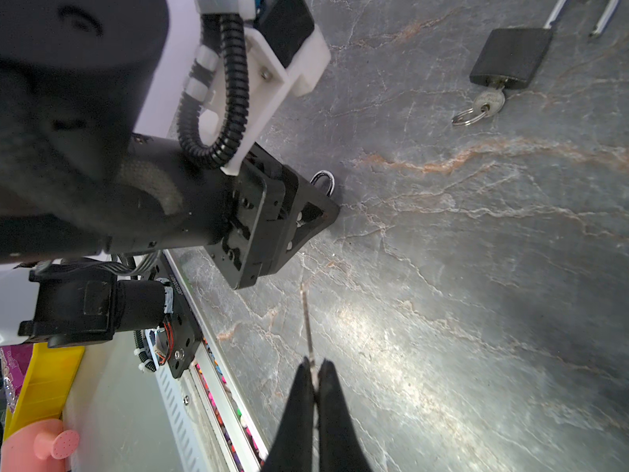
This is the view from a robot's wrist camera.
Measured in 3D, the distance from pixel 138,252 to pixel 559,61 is 24.8 centimetres.
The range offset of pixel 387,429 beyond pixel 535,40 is 3.3 centimetres.
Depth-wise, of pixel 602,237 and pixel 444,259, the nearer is pixel 602,237.
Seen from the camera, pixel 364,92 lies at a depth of 22.8 centimetres.
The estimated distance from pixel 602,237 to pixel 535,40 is 10.7 centimetres.
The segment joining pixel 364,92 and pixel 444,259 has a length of 14.9 centimetres.
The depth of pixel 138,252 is 13.2 centimetres.
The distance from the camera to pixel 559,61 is 14.7 centimetres.
